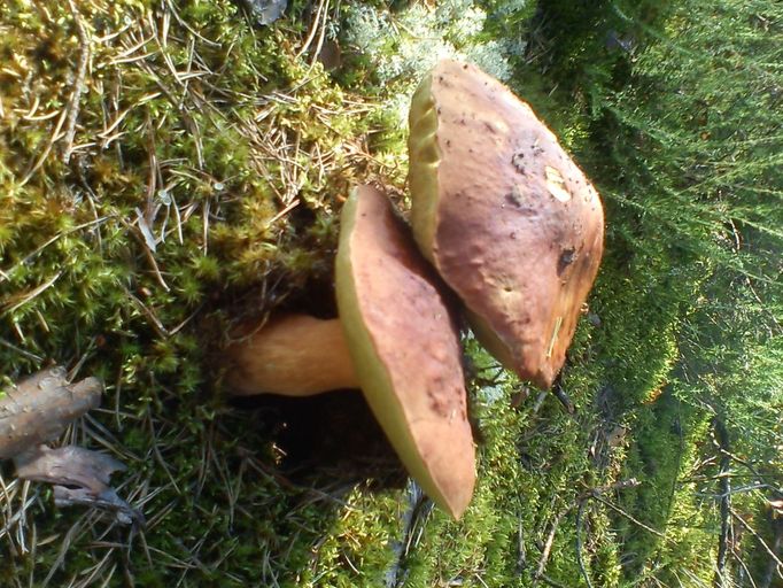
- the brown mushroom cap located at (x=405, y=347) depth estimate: 314 millimetres
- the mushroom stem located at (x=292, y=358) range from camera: 371 millimetres
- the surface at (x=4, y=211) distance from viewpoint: 328 millimetres
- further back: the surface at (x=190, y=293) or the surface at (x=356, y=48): the surface at (x=356, y=48)
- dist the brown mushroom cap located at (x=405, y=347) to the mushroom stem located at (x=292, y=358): 71 millimetres
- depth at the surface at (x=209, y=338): 373 millimetres
